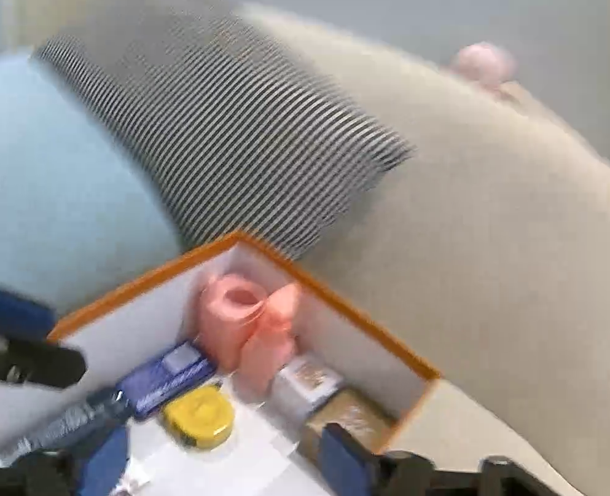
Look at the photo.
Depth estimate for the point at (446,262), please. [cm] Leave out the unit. 52.6
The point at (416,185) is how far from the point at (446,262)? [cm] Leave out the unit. 9.5
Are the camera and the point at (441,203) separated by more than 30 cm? yes
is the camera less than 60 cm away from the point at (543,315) yes
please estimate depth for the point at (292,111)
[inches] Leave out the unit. 21.7
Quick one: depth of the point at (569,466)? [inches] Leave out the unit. 18.2
